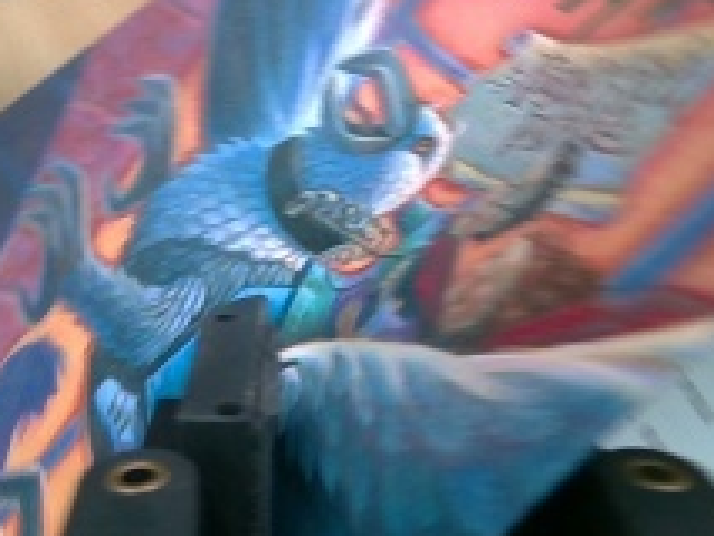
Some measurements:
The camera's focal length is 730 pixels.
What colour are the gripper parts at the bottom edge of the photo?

The gripper parts are black.

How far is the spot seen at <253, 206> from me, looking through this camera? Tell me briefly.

127 mm or so.

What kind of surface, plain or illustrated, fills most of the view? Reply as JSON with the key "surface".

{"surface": "illustrated"}

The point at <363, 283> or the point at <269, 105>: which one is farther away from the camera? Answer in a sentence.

The more distant is the point at <269, 105>.

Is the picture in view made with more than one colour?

Yes, it is.

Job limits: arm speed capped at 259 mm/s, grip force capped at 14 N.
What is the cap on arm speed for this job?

259 mm/s

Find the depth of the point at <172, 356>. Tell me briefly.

About 119 mm from the camera.

